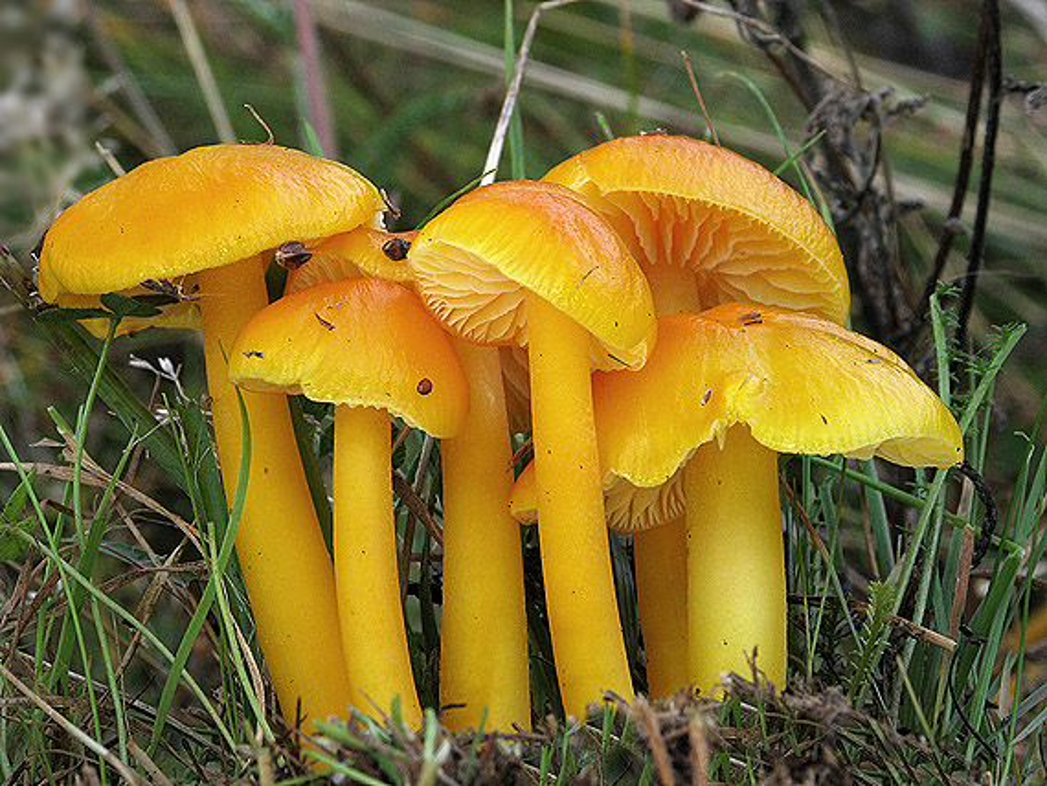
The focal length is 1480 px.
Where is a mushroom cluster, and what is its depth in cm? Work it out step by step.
Position in the image: (487, 348)
Endpoints: (46, 296), (950, 465)
Apparent size = √((950 - 46)² + (465 - 296)²) = 920 px
Actual size ≈ 11.4 cm
Distance from the camera = focal length × actual size / apparent size = 1480 × 11.4 / 920 = 18.3 cm
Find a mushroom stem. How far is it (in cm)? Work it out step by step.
Position in the image: (274, 515)
Endpoints: (219, 269), (318, 717)
Apparent size = √((318 - 219)² + (717 - 269)²) = 459 px
Actual size ≈ 5.9 cm
Distance from the camera = focal length × actual size / apparent size = 1480 × 5.9 / 459 = 19.0 cm
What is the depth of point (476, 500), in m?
0.191
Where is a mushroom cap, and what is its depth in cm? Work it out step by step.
Position in the image: (766, 395)
Endpoints: (594, 392), (939, 399)
Apparent size = √((939 - 594)² + (399 - 392)²) = 345 px
Actual size ≈ 4.2 cm
Distance from the camera = focal length × actual size / apparent size = 1480 × 4.2 / 345 = 18.0 cm
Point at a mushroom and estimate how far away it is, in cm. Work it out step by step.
Position in the image: (226, 283)
Endpoints: (182, 157), (320, 713)
Apparent size = √((320 - 182)² + (713 - 157)²) = 573 px
Actual size ≈ 7.0 cm
Distance from the camera = focal length × actual size / apparent size = 1480 × 7.0 / 573 = 18.1 cm
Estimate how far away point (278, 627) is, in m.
0.188
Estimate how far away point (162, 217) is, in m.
0.175
